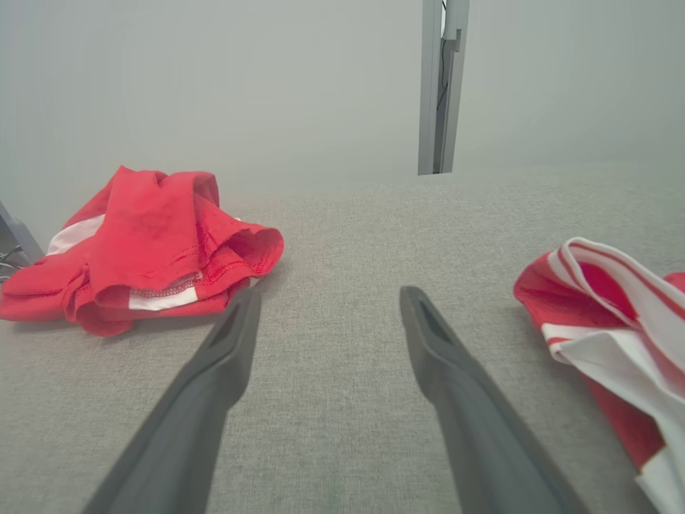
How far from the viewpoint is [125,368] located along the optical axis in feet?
0.698

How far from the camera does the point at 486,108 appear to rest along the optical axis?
0.659 m

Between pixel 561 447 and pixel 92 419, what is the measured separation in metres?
0.244

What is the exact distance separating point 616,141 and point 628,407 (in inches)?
28.66

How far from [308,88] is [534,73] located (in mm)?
400

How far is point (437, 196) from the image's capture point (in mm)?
368

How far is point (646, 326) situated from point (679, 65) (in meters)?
0.750

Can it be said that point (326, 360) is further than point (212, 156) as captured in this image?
No

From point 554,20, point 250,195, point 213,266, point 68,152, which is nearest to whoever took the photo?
point 213,266

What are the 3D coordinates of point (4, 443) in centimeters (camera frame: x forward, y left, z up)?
(18.1, 19.3, -10.6)

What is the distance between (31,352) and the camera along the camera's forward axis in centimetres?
23.9

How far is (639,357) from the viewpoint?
0.132 meters

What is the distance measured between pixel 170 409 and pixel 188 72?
0.712 metres

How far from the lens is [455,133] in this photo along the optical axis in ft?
2.256

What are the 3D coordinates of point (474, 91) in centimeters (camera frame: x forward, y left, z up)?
(64.3, -23.9, 29.9)

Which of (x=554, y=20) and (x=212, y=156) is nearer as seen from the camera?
(x=554, y=20)

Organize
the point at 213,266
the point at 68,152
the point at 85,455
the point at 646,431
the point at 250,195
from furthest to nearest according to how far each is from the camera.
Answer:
the point at 68,152 → the point at 250,195 → the point at 213,266 → the point at 85,455 → the point at 646,431

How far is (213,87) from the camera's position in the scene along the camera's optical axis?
641 mm

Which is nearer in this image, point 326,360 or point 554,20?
point 326,360

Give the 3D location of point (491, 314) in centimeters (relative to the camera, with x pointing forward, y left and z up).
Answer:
(21.5, -9.2, -3.6)

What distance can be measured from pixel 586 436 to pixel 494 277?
11.1 centimetres

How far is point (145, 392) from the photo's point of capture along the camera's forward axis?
19.7 cm

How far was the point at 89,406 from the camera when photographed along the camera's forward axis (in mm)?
193
